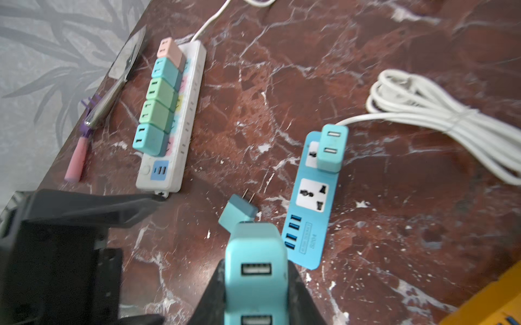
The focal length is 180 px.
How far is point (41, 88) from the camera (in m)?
0.495
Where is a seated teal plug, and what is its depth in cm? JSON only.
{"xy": [333, 137], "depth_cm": 19.7}
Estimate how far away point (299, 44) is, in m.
0.342
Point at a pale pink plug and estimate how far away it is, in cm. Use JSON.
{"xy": [169, 50], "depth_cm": 34.1}
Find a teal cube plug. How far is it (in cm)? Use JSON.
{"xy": [151, 139], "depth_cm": 30.1}
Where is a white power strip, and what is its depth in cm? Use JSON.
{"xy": [160, 174], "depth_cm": 32.0}
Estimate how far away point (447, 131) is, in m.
0.213
